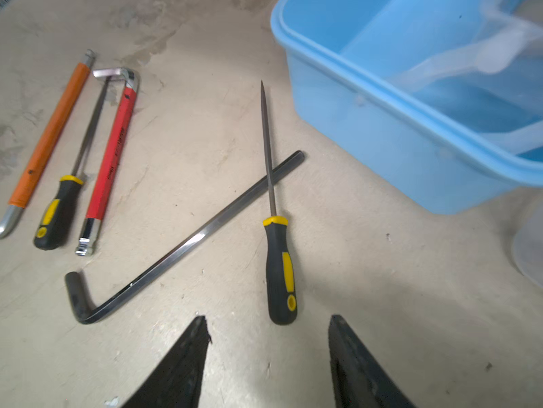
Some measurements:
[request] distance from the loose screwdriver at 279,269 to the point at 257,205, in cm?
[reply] About 5.1 cm.
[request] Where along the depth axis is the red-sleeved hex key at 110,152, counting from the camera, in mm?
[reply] About 203 mm.
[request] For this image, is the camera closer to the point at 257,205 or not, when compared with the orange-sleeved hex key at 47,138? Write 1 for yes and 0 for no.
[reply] 1
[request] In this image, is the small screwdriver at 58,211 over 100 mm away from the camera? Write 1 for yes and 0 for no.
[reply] 1
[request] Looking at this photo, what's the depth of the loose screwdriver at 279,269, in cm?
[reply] About 14.0 cm.
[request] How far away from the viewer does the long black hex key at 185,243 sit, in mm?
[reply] About 166 mm.
